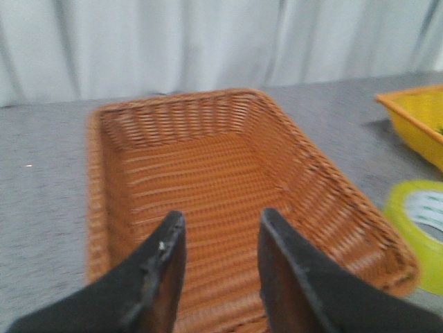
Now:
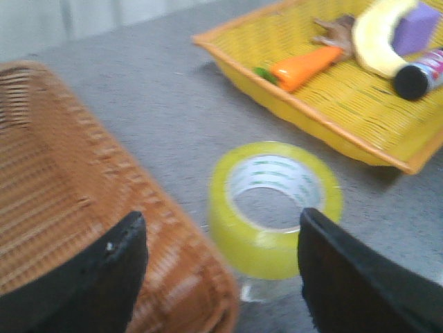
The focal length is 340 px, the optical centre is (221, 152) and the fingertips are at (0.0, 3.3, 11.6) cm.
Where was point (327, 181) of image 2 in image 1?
out of view
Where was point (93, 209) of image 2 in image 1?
[286, 195]
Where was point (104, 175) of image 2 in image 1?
[305, 170]
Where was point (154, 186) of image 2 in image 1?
[349, 182]
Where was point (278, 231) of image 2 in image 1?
out of view
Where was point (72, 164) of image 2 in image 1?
[275, 162]
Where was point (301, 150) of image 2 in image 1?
out of view
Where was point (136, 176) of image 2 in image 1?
[335, 173]
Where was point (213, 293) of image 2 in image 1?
[398, 261]
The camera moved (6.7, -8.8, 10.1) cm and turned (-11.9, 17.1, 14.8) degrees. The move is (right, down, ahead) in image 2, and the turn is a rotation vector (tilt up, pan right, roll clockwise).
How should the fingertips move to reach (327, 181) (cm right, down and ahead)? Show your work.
Same point in image 1: out of view, so can't triangulate
Estimated depth ≈ 29.3 cm
Right of the camera = (x - centre x) * depth / focal length = (327 - 221) * 29.3 / 340 = 9.1 cm
Down from the camera = (y - centre y) * depth / focal length = (181 - 152) * 29.3 / 340 = 2.5 cm
From the fingertips = (right, down, depth) - fingertips = (9.1, 2.5, 29.3) - (0.0, 3.3, 11.6) = (9.1, -0.8, 17.7) cm
Would closing now pinch that exact spot? no
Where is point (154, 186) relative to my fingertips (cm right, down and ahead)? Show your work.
Same point in image 1: (349, 182)
Lens distortion: small
Corrected for the turn = (349, 182) rotated by (11.9, -17.1, -14.8) degrees = (238, 92)
Shift in y = 92 - 186 = -94 px
Pixels from centre = 92 - 152 = -60 px
Depth = (focal length * move down - pixels from centre * move ahead) / shift = (340 * (-8.8) - (-60) * 10.1) / (-94) = (-2992 - (-606)) / (-94) = -2386 / (-94) = 25.4 cm
Right of the camera = (x - centre x) * depth / focal length = (154 - 221) * 25.4 / 340 = -5.0 cm
Down from the camera = (y - centre y) * depth / focal length = (186 - 152) * 25.4 / 340 = 2.5 cm
From the fingertips = (right, down, depth) - fingertips = (-5.0, 2.5, 25.4) - (0.0, 3.3, 11.6) = (-5.0, -0.8, 13.8) cm
Would closing now pinch that exact spot? no
